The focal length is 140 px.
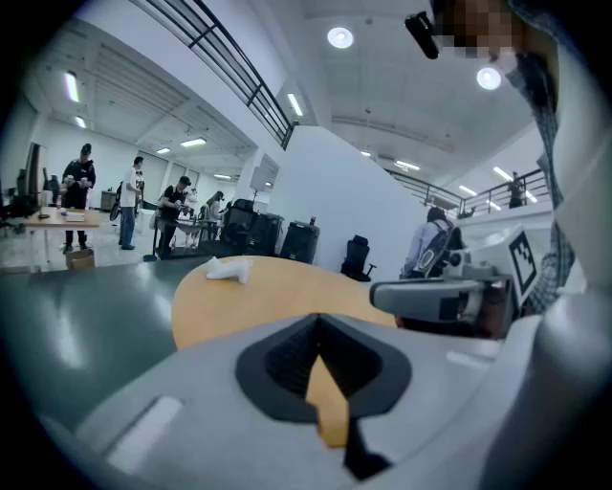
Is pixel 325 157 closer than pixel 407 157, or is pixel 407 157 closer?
pixel 325 157

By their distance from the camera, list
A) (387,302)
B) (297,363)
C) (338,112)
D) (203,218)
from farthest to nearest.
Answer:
(338,112), (203,218), (387,302), (297,363)

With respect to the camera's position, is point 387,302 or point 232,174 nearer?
point 387,302

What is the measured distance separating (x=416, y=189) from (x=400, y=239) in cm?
184.1

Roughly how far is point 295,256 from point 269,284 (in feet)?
5.496

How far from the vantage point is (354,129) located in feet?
11.648

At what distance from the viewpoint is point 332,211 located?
2.514m

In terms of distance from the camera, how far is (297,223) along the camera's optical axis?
219.2cm

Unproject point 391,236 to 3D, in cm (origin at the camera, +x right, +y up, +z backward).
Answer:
(144.9, 11.6, -234.5)

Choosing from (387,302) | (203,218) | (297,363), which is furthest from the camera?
(203,218)

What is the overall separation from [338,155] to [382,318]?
2772mm

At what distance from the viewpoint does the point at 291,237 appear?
2.210 m

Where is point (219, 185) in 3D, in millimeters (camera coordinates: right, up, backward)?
(-2757, 1785, -3807)

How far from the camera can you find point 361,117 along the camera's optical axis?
3104 millimetres

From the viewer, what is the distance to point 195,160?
118.28 inches

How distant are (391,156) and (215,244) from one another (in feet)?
17.505

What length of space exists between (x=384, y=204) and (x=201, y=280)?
2.697 meters

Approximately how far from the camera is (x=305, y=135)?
2.562 metres

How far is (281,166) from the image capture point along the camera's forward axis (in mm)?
2706

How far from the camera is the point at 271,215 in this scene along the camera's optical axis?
7.465 ft

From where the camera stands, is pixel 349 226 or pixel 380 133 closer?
pixel 349 226

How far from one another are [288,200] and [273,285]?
2367 mm

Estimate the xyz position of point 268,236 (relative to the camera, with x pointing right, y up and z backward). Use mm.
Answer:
(-665, 106, -2257)
